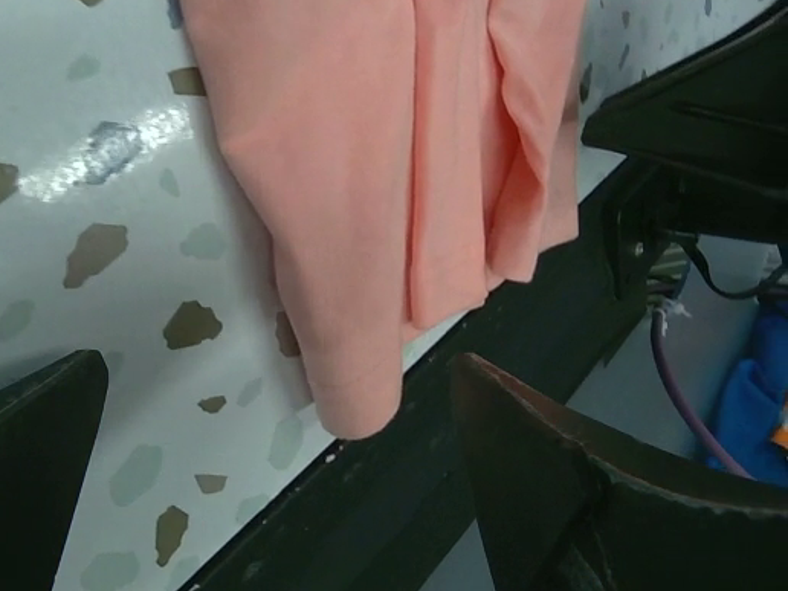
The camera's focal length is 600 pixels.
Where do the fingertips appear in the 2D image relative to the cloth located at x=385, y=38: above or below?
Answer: Below.
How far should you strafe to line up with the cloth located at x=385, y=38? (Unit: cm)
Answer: 3.4 cm to the right.
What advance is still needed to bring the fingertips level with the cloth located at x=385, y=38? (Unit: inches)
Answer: 4.0 in.
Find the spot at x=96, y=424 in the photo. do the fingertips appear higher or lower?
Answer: Higher.
